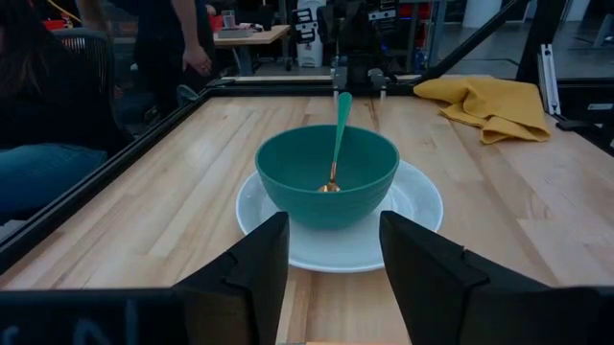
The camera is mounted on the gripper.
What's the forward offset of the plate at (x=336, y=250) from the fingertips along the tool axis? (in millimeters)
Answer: Approx. 167 millimeters.
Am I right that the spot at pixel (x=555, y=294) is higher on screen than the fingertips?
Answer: No.
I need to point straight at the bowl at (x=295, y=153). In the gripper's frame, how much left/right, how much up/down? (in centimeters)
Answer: Left by 2.9 centimeters; down by 4.8 centimeters.
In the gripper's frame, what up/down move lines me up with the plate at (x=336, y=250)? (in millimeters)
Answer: Down by 119 millimeters.
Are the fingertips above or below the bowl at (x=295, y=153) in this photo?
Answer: Below.
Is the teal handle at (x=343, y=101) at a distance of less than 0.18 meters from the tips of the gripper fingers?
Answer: No.
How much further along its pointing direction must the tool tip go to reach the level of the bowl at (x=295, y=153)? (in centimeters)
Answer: Approx. 26.8 centimeters.
